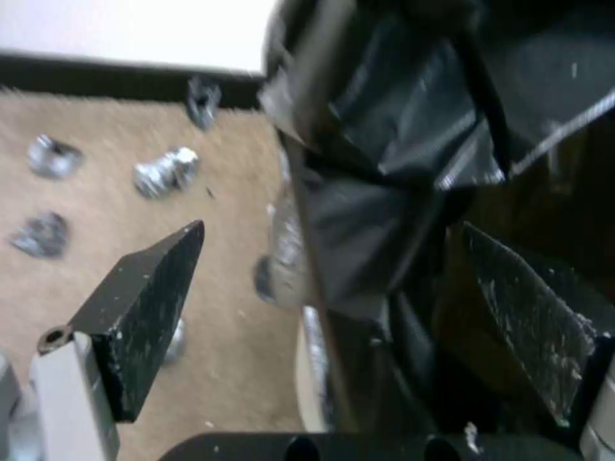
**What's the distance from my viewpoint to the point at 93,190?
[A] 127.7 cm [B] 75.4 cm [C] 44.5 cm [D] 26.3 cm**
[C] 44.5 cm

**What's the distance from my viewpoint to the point at 18,102?
[A] 30.6 cm [B] 77.8 cm [C] 48.8 cm [D] 19.2 cm**
[C] 48.8 cm

**What's the distance from my viewpoint to the point at 196,202?
[A] 293.2 cm [B] 46.7 cm [C] 86.1 cm [D] 158.9 cm**
[B] 46.7 cm

